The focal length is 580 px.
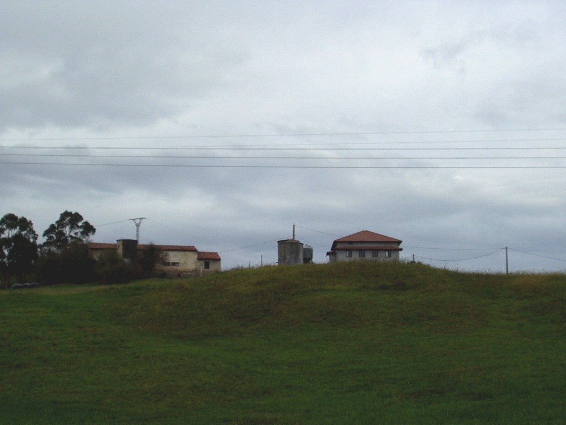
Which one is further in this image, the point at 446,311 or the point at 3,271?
the point at 3,271

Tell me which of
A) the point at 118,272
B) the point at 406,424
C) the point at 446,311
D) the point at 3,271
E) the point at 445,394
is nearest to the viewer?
the point at 406,424

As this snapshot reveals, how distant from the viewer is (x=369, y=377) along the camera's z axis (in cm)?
1841

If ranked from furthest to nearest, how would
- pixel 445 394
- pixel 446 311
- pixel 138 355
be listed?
pixel 446 311
pixel 138 355
pixel 445 394

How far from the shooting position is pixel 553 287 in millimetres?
33500

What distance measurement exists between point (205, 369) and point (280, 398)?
14.0 feet

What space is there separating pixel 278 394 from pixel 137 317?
697 inches

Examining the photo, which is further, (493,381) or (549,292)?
(549,292)

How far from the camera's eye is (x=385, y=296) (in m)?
33.7

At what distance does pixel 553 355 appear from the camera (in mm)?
19672

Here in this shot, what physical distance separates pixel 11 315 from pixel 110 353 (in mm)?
10235

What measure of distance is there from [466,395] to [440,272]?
25.0m

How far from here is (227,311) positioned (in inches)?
1282

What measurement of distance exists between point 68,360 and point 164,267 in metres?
46.2

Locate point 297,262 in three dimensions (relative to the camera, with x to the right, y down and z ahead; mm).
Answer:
(1238, 4087, 47688)

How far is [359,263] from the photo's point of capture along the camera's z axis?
40.9 meters

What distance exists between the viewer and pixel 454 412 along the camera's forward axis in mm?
13273

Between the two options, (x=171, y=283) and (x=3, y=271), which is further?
(x=3, y=271)

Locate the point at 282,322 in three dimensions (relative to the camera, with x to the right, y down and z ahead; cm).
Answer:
(-1, 564, 2961)

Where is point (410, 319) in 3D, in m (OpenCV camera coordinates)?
(6.35, 5.33, 28.73)

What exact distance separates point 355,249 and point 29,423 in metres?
59.0

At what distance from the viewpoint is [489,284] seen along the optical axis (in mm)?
36188

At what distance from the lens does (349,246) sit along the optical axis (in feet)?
233
